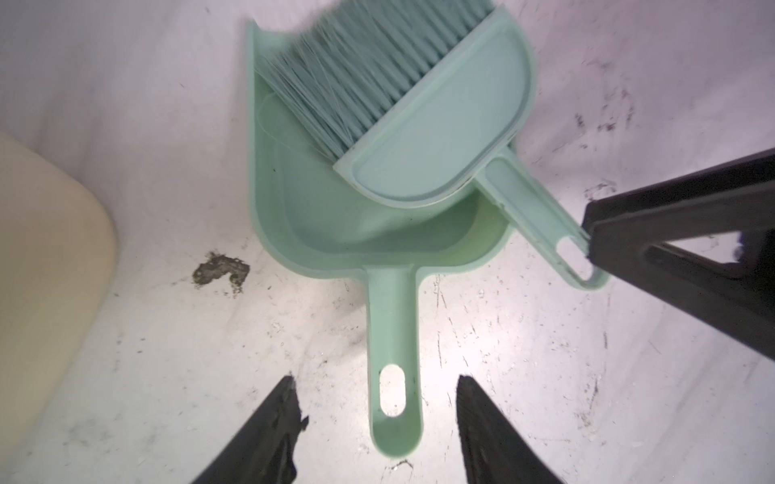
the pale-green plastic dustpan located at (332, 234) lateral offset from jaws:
left 3 centimetres
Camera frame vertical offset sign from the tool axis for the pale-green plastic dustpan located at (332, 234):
up
